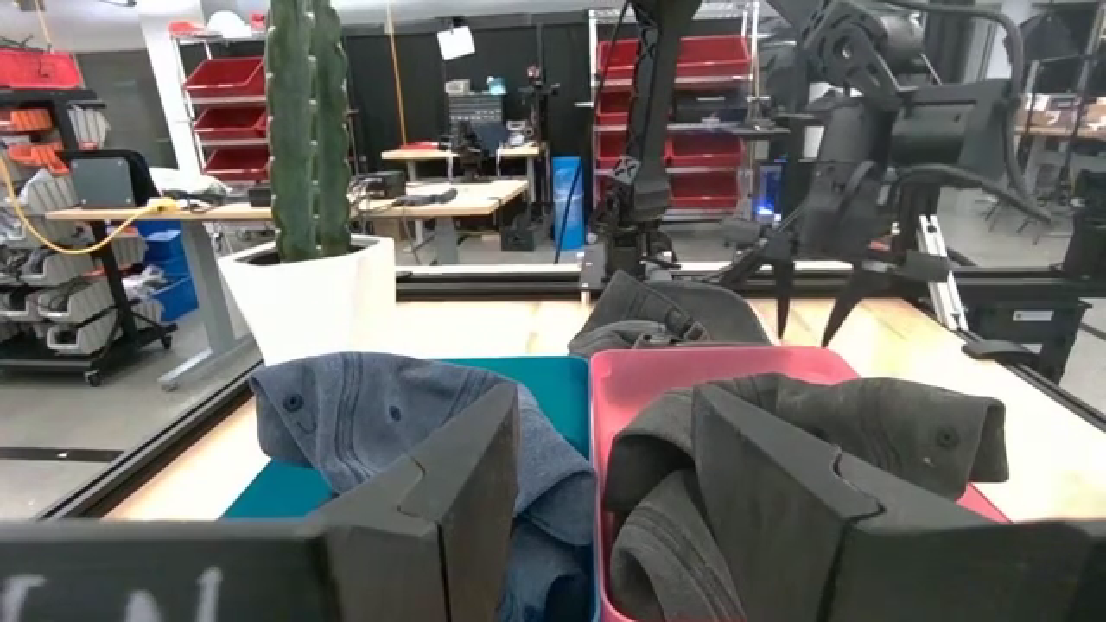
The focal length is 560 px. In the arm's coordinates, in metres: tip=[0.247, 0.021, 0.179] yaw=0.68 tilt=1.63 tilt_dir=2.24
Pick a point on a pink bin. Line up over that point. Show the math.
Pink bin: pixel (635, 374)
Where the gripper would land: below the image
Gap right in the image ≈ 0.045 m
Gap up in the image ≈ 0.296 m
Image right, in the arm's axes = (cos(yaw), sin(yaw)) = (cos(0.68), sin(0.68)) = (0.778, 0.629)
Image up, in the arm's axes = (-sin(yaw), cos(yaw)) = (-0.629, 0.778)
Move = gap right * image right + gap up * image up = 0.045 * (0.778, 0.629) + 0.296 * (-0.629, 0.778) = (-0.151, 0.259) m
Goal = tip + move = (0.247, 0.021) + (-0.151, 0.259) = (0.096, 0.280) m
Distance to move = sqrt((-0.151)^2 + 0.259^2) = 0.300 m
Lined up already (within 0.02 m)? 0.300 >= 0.02, so no
